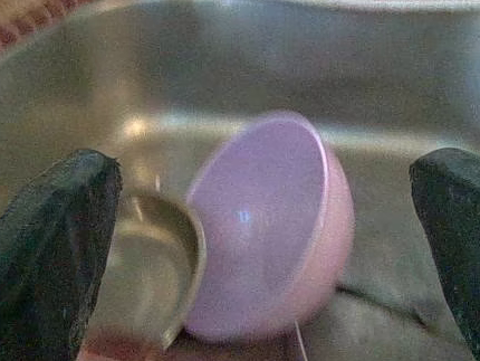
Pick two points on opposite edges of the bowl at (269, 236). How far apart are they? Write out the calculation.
Real span ~ 14.7 cm
Edges: (269, 337), (271, 115)
Span in pixels = sqrt((271 - 269)**2 + (337 - 115)**2) = 222 px
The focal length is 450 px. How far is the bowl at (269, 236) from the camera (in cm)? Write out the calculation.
Depth = focal length * real span / span in pixels = 450 * 14.7 / 222 = 29.8 cm
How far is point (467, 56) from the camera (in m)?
0.35
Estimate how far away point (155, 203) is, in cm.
32.4
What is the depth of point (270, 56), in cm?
40.1
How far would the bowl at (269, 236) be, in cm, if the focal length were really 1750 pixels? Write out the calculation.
Depth = focal length * real span / span in pixels = 1750 * 14.7 / 222 = 115.9 cm
